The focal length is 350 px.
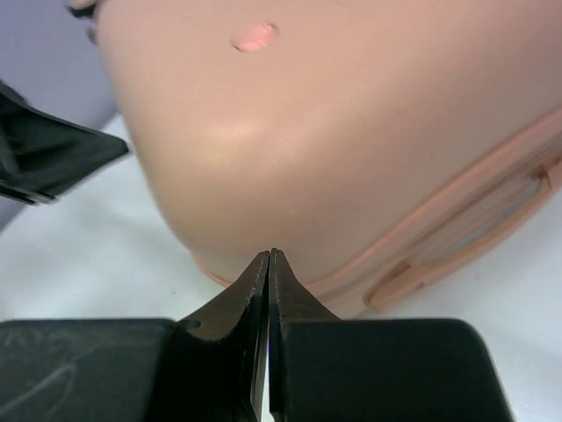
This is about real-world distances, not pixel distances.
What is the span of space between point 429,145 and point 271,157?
0.077 metres

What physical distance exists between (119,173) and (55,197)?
0.301 metres

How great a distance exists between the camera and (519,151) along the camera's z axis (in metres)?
0.190

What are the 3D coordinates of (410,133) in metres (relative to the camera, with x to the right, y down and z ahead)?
(0.058, -0.037, 0.162)

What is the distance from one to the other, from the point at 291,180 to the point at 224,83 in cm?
6.8

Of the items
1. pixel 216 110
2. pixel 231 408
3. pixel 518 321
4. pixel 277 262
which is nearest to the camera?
pixel 231 408

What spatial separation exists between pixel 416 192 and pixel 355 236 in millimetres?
40

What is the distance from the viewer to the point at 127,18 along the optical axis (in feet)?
0.820

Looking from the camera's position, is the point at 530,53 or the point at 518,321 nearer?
the point at 530,53

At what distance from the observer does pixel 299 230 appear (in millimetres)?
178

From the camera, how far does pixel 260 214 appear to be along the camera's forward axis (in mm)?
172

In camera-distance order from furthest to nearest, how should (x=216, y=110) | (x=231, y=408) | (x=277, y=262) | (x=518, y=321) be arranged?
(x=518, y=321) > (x=216, y=110) > (x=277, y=262) > (x=231, y=408)

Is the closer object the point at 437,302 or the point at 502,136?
the point at 502,136

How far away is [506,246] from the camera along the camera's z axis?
1.045 ft

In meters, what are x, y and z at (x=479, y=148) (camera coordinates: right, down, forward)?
(0.102, -0.034, 0.182)

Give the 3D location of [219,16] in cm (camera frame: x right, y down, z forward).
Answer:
(-4.0, -12.3, 21.5)

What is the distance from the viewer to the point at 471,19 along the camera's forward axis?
0.498 feet

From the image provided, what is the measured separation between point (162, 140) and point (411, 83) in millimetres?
131

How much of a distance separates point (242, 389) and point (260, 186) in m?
0.113

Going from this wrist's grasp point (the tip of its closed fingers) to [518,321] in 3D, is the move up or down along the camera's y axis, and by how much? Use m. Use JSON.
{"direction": "down", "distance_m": 0.068}

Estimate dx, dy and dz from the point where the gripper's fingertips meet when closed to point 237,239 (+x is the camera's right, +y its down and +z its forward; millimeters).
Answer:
(-20, -6, 34)

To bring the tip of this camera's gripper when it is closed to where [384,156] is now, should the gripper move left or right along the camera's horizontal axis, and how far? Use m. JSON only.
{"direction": "right", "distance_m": 0.052}

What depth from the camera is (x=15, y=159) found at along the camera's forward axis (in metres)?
0.255

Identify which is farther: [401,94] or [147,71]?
[147,71]

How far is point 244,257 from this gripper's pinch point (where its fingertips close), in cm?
4.5

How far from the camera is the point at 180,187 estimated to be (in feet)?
0.602

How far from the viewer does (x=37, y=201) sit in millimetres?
289
